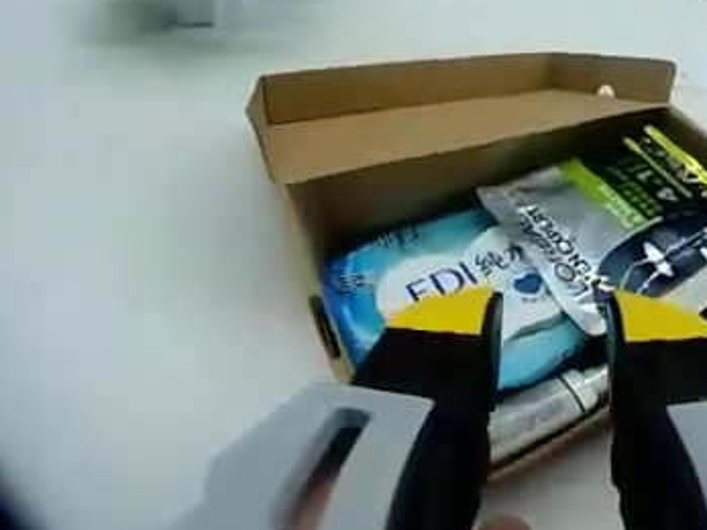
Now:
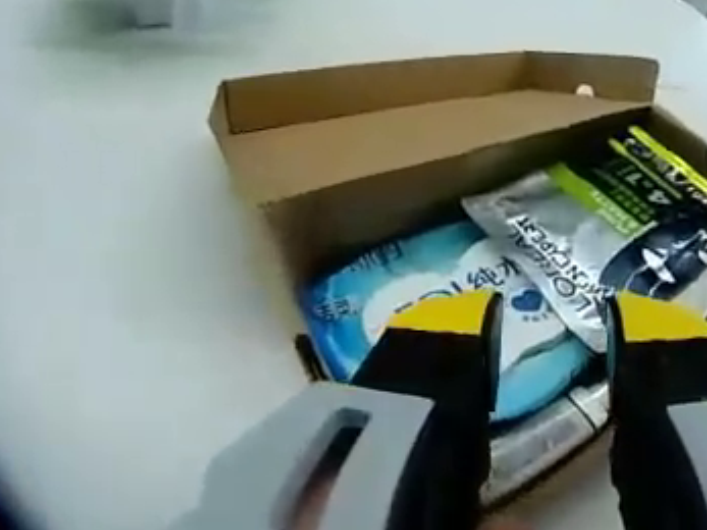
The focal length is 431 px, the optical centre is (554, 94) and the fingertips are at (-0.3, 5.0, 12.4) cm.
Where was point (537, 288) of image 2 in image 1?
[539, 273]
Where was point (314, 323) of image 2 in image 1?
[332, 294]
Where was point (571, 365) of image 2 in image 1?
[565, 346]
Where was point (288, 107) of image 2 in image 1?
[322, 101]
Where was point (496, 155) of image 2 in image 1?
[512, 148]
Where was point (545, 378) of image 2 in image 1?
[538, 355]
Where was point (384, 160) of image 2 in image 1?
[408, 149]
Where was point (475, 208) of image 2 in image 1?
[489, 198]
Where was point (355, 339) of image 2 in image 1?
[368, 310]
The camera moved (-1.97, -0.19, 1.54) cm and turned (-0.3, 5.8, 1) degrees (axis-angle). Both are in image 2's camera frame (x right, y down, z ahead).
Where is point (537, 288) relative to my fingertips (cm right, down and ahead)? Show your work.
In image 1: (539, 273)
Lens distortion: noticeable, but triangulation still works here
Without the rotation = (539, 273) rotated by (0.3, -5.8, -1) degrees = (498, 272)
Disparity in x = 498 - 537 = -39 px
Pixels from centre = 498 - 554 = -56 px
Depth = (focal length * move right - pixels from centre * move ahead) / disparity = (431 * (-1.97) - (-56) * 1.54) / (-39) = (-849.07 - (-86.24)) / (-39) = -762.83 / (-39) = 19.6 cm
Right of the camera ~ -0.8 cm
Down from the camera ~ 9.5 cm
Offset = (right, down, depth) - fingertips = (-0.8, 9.5, 19.6) - (-0.3, 5.0, 12.4) = (-0.5, 4.5, 7.2) cm
Between the fingers? no
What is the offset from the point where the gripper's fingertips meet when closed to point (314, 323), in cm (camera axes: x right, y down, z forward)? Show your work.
In image 1: (332, 294)
Lens distortion: too large to triangulate
Depth ~ 15.4 cm
Right of the camera ~ -11.0 cm
Down from the camera ~ 10.5 cm
Offset = (right, down, depth) - fingertips = (-11.0, 10.5, 15.4) - (-0.3, 5.0, 12.4) = (-10.7, 5.5, 3.0) cm
Between the fingers? no
